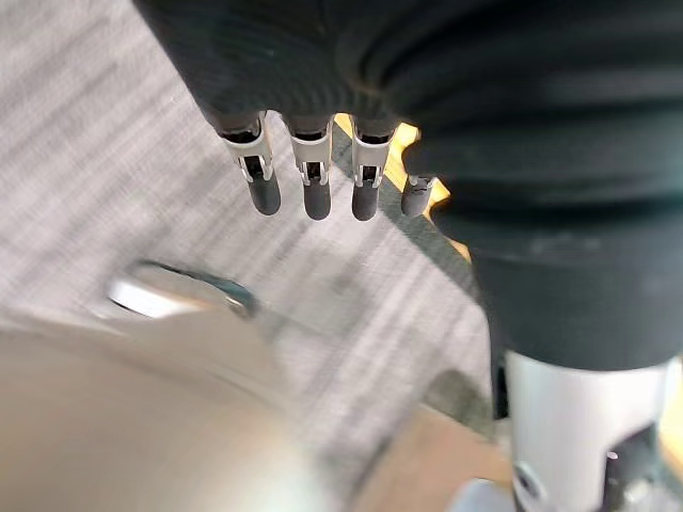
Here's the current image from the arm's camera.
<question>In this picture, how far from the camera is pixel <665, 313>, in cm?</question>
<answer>~5.0 centimetres.</answer>
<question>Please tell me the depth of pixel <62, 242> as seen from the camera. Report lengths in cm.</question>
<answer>~47.3 centimetres.</answer>
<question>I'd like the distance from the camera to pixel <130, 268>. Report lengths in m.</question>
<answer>~0.499 metres.</answer>
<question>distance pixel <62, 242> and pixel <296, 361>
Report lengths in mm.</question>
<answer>~398 millimetres.</answer>
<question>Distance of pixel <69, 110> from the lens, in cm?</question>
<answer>~48.3 centimetres.</answer>
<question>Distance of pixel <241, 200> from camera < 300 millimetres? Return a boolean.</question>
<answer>False</answer>
